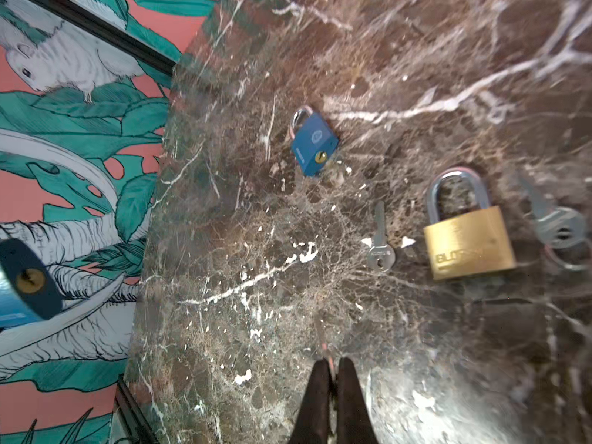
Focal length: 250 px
[request] When the brass padlock at <469, 247> is moved over to the small padlock at <314, 145>, does it end up farther from the camera or closer to it?
a) farther b) closer
[reply] a
[request] Someone wants to drag the brass padlock at <469, 247> to the silver key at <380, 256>. Do they drag it right or left in the picture?
a) right b) left
[reply] b
[request] Which horizontal direction in the frame leads the small padlock at <314, 145> to the brass padlock at <469, 247>?
a) left b) right
[reply] b
[request] quick one: in the image, would the small padlock at <314, 145> go down or up to get to the brass padlock at <469, 247>?
a) down b) up
[reply] a
[request] To land on the silver key, should the small padlock at <314, 145> move up or down on screen?
a) down b) up
[reply] a
